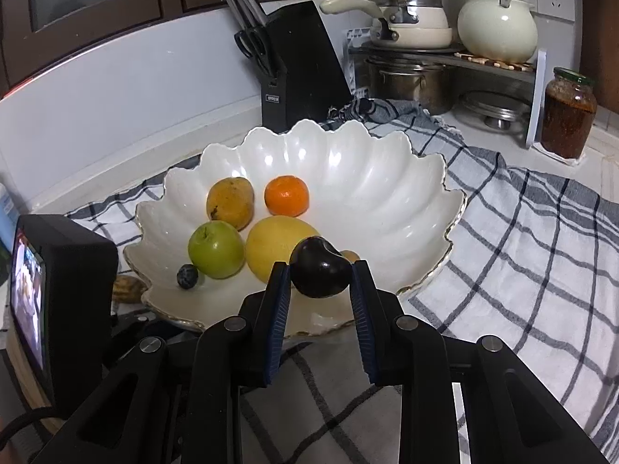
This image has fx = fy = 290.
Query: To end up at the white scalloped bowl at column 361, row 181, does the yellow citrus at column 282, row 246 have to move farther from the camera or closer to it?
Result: farther
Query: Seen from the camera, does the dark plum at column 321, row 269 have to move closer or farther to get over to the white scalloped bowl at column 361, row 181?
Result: farther
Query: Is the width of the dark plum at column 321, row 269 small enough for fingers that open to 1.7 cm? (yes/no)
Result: No
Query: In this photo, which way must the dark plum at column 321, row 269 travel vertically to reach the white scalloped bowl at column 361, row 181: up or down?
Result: up
